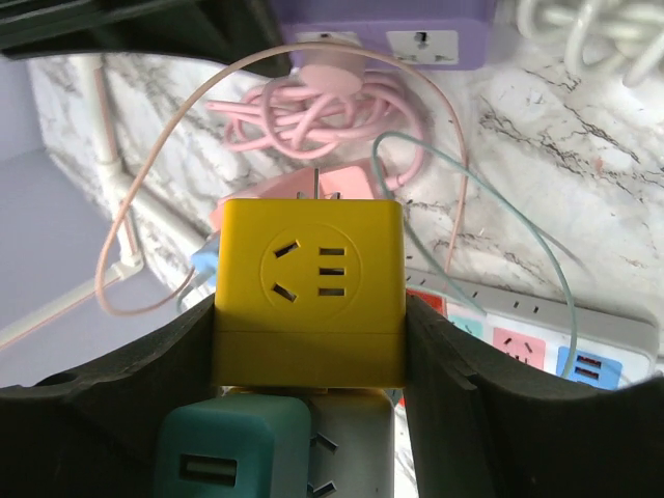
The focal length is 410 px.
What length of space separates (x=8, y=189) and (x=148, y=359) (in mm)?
833

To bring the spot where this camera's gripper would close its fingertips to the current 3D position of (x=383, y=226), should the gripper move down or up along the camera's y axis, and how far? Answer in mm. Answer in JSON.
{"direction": "up", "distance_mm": 27}

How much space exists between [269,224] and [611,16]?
0.19 m

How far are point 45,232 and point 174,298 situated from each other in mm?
246

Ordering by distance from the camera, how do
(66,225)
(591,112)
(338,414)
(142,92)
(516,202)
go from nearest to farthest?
1. (338,414)
2. (591,112)
3. (516,202)
4. (142,92)
5. (66,225)

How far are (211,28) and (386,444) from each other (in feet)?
0.57

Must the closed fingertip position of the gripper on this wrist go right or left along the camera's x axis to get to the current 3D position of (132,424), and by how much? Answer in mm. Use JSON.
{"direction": "left", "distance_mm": 31}

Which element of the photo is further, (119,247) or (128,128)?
(119,247)

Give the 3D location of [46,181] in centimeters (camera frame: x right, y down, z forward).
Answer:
(-53.6, -13.5, 74.6)

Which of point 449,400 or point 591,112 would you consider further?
point 591,112

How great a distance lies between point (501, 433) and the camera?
61 mm

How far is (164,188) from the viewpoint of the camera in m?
0.54

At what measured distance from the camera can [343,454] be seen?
0.365ft

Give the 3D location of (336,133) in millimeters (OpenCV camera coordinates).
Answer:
(1, -86, 289)

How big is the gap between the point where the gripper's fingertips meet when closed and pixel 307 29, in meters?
0.14

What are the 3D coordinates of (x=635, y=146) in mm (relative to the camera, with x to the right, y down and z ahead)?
(155, -55, 207)

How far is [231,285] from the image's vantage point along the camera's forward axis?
12.3 cm

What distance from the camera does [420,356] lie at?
10.7 centimetres

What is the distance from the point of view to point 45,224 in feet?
2.30

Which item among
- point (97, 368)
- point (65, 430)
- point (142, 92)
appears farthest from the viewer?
point (142, 92)

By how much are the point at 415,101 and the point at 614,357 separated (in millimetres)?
200

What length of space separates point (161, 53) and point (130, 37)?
14 millimetres

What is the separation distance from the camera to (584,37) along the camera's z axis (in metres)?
0.19

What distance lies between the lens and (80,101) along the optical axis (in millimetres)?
567

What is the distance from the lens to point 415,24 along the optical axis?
18.8 centimetres

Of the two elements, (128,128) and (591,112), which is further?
(128,128)

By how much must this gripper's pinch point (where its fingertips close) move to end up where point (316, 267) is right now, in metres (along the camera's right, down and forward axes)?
(0.001, -0.015, -0.025)
